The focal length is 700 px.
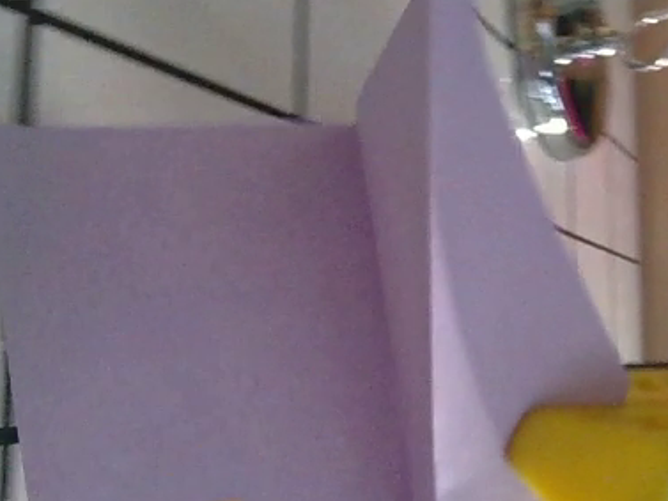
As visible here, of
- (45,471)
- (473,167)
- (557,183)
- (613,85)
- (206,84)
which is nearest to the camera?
(473,167)

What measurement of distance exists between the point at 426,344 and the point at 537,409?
3.3 cm

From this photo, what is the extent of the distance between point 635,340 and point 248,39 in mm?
510

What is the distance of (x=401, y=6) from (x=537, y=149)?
171mm

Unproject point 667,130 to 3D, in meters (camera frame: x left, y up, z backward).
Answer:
(-0.341, 0.124, -0.694)

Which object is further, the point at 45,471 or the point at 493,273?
the point at 45,471

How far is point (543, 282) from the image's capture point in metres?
0.149

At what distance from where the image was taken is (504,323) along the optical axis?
5.89 inches

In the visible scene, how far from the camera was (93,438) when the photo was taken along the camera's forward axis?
18.0 cm

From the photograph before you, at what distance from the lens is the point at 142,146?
0.199 metres

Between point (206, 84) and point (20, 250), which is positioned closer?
point (20, 250)

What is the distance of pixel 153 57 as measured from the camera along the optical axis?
0.205m

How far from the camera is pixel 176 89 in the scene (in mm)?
212

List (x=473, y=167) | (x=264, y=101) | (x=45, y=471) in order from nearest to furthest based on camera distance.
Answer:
(x=473, y=167) < (x=45, y=471) < (x=264, y=101)

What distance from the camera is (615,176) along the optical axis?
0.601 meters

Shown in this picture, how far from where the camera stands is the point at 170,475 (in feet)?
0.622

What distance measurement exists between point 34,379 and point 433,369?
94 millimetres

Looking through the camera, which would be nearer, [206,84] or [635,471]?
[635,471]

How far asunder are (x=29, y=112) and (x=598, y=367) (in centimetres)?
14.8

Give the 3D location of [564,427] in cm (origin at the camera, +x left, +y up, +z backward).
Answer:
(-5.2, -4.0, -15.3)

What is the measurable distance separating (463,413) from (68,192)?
0.111m

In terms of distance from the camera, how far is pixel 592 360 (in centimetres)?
15.7

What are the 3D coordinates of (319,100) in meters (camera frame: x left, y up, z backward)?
(0.005, 0.056, -0.266)
